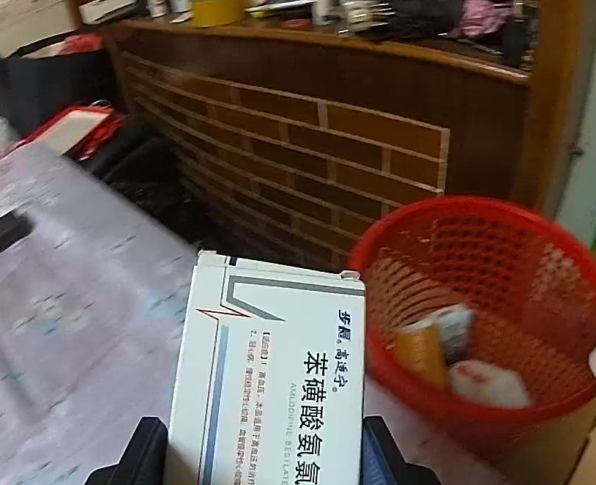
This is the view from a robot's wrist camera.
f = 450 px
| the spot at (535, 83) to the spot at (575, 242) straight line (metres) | 0.241 |
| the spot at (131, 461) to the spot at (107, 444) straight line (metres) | 0.223 |
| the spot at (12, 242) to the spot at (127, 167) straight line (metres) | 0.665 |
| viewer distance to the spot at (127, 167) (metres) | 1.088 |
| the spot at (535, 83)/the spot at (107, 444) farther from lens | spot at (535, 83) |
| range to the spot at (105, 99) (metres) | 1.305 |
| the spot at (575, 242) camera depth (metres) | 0.317 |
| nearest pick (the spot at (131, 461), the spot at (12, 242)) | spot at (131, 461) |
